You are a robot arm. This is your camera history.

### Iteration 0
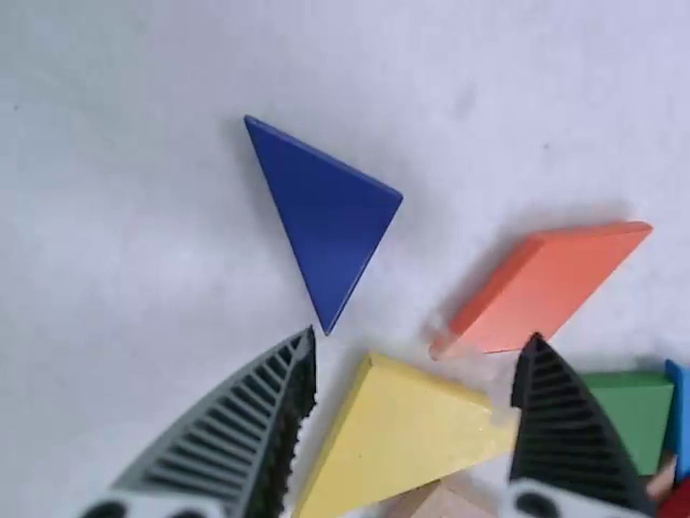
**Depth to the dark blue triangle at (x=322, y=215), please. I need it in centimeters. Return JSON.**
{"estimate_cm": 13.5}

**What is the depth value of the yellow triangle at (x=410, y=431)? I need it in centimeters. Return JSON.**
{"estimate_cm": 15.4}


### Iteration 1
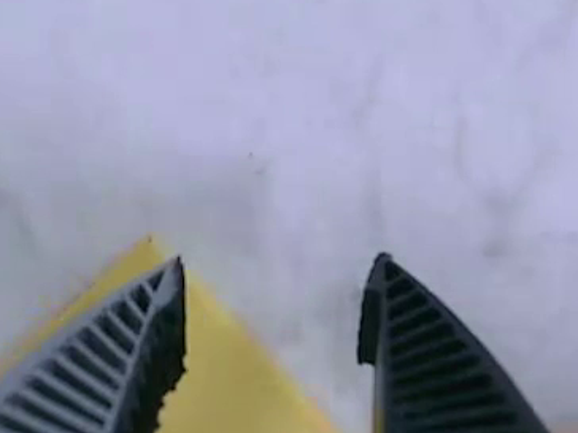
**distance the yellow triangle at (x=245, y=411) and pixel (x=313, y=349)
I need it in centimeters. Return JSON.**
{"estimate_cm": 1.9}

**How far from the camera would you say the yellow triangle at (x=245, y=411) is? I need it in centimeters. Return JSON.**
{"estimate_cm": 15.6}

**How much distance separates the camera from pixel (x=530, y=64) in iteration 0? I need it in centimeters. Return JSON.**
{"estimate_cm": 13.4}

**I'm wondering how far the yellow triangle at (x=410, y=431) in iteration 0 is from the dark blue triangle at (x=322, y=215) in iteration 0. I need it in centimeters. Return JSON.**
{"estimate_cm": 7.4}

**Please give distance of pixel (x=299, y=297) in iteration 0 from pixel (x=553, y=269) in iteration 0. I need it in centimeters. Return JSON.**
{"estimate_cm": 7.5}

